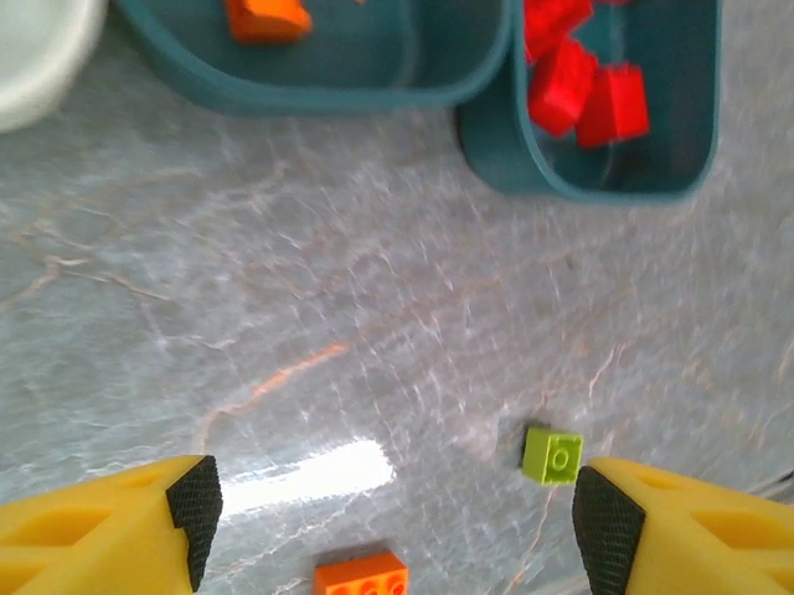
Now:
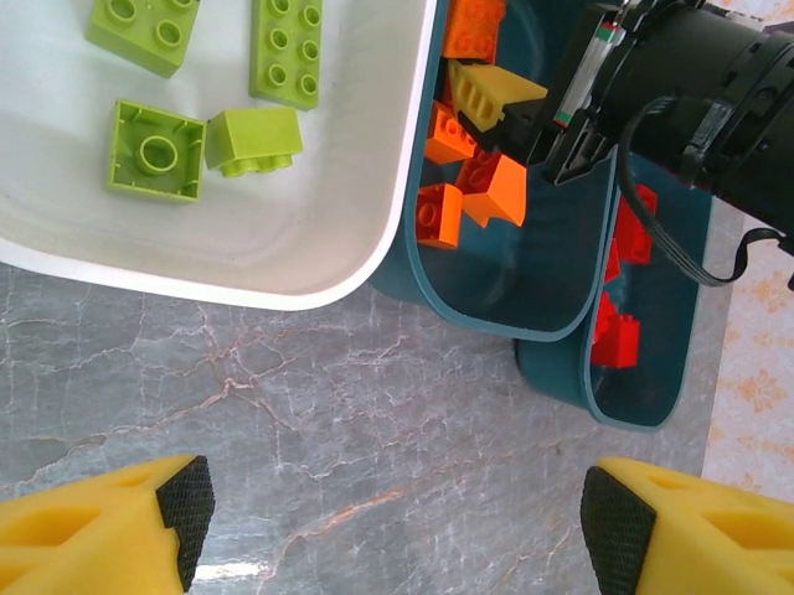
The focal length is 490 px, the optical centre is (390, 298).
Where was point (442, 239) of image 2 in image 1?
[260, 15]
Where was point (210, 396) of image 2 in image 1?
[32, 280]
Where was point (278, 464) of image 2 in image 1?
[159, 339]
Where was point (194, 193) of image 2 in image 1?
out of view
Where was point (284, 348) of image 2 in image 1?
[114, 209]
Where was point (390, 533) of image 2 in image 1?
[346, 392]
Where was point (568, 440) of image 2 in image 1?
[583, 249]
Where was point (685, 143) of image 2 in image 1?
moved
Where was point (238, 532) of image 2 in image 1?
[136, 419]
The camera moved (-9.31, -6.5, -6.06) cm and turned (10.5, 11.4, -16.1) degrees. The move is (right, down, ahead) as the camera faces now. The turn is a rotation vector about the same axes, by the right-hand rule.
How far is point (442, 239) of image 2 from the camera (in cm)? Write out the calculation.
Same point in image 1: (260, 15)
Lens distortion: small
With the camera's turn undone = (260, 15) rotated by (-10.5, -11.4, 16.1) degrees = (238, 75)
Disparity in x = 238 - 442 = -204 px
Pixels from centre = 238 - 390 = -152 px
Depth = (focal length * move right - pixels from centre * move ahead) / disparity = (490 * (-9.31) - (-152) * (-6.06)) / (-204) = (-4561.9 - 921.12) / (-204) = -5483.02 / (-204) = 26.9 cm
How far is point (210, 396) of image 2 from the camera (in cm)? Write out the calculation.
Same point in image 1: (32, 280)
Lens distortion: small
With the camera's turn undone = (32, 280) rotated by (-10.5, -11.4, 16.1) degrees = (-129, 242)
Disparity in x = -129 - 210 = -339 px
Pixels from centre = -129 - 390 = -519 px
Depth = (focal length * move right - pixels from centre * move ahead) / disparity = (490 * (-9.31) - (-519) * (-6.06)) / (-339) = (-4561.9 - 3145.14) / (-339) = -7707.04 / (-339) = 22.7 cm
